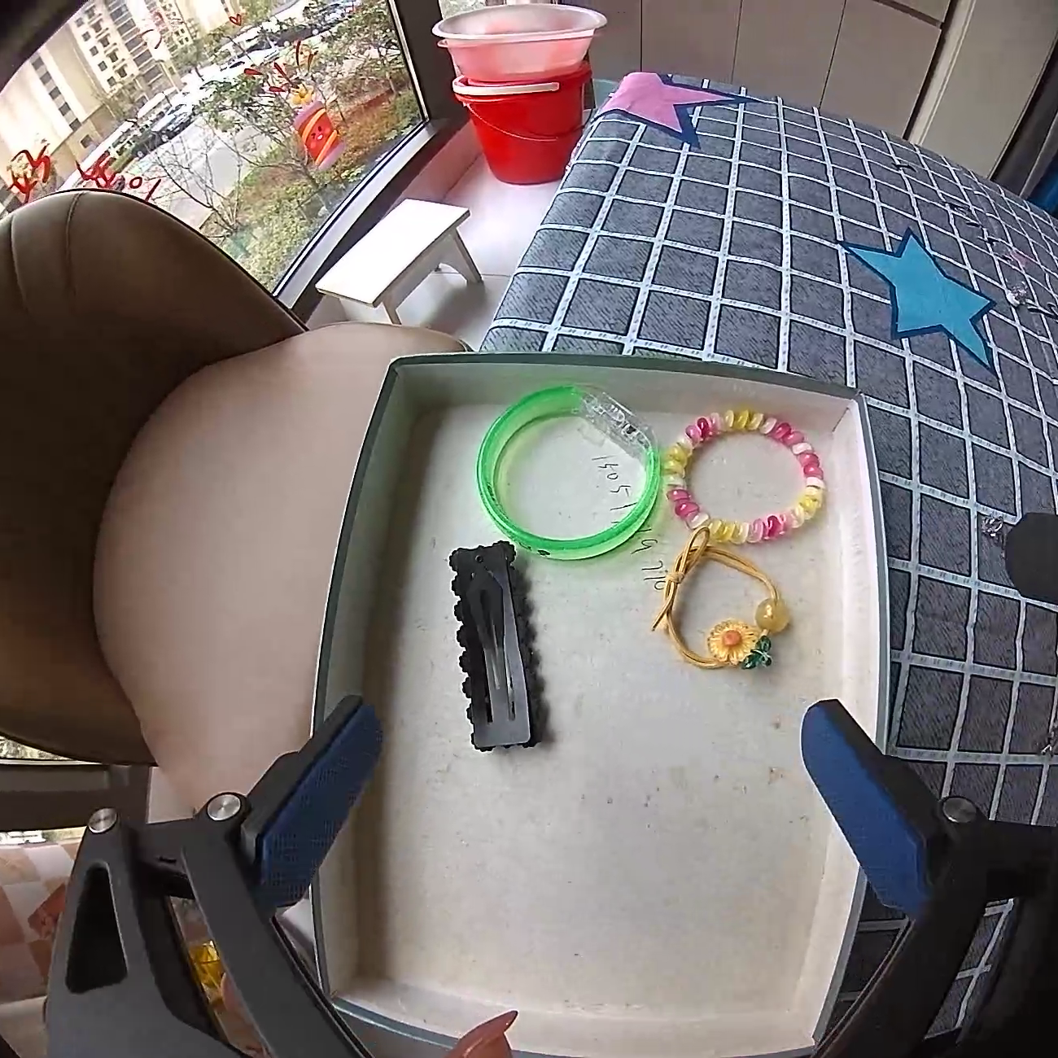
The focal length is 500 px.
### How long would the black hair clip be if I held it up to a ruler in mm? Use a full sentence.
In real life, the black hair clip is about 78mm long.

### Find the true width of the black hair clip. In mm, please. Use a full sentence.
The estimated width of the black hair clip is 28mm.

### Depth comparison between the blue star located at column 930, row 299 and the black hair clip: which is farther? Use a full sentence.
Of the blue star located at column 930, row 299 and the black hair clip, the more remote from the camera is the blue star.

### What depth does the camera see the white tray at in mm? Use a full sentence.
The camera sees the white tray at a depth of 169mm.

